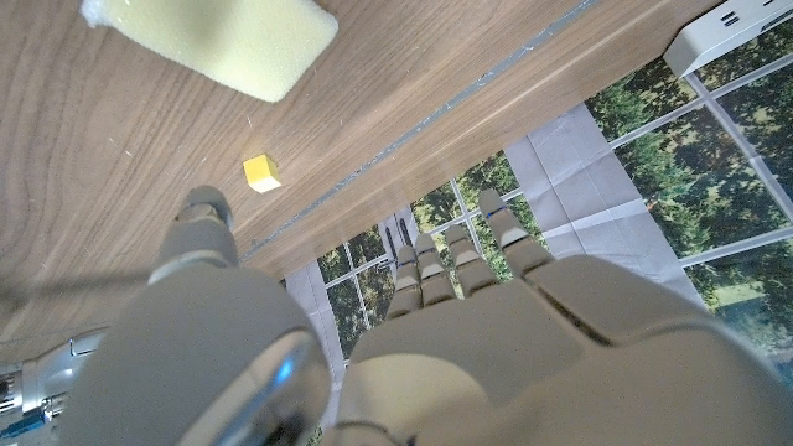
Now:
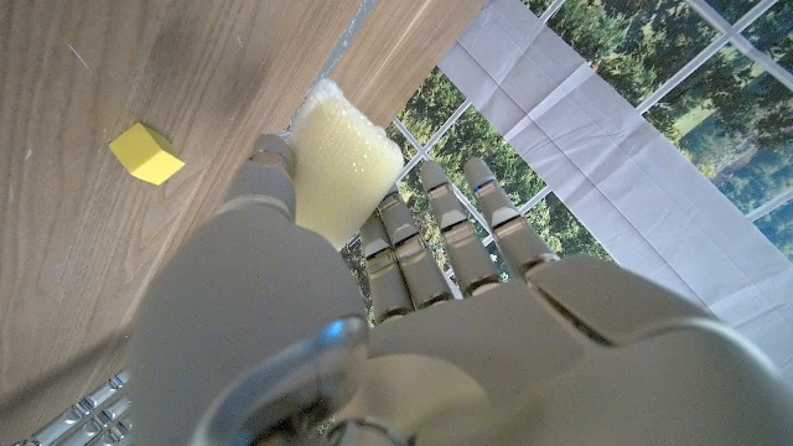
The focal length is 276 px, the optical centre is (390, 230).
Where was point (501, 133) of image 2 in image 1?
[541, 228]
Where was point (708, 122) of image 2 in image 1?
[752, 303]
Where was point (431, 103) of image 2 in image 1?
[488, 179]
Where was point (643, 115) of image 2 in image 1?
[685, 269]
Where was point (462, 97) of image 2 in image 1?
[516, 184]
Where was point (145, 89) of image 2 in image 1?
[275, 139]
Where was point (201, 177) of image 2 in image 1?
[287, 188]
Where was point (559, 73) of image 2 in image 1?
[612, 198]
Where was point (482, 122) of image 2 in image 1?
[527, 212]
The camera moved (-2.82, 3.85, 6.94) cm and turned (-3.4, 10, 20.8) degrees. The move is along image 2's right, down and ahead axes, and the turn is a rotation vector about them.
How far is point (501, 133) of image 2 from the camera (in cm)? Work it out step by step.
Match in image 1: (541, 228)
Lens distortion: small, but non-square pixels can throw off triangulation
Depth ≈ 48.1 cm
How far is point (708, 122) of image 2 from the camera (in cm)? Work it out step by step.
Match in image 1: (752, 303)
Lens distortion: small, but non-square pixels can throw off triangulation
Depth ≈ 39.0 cm
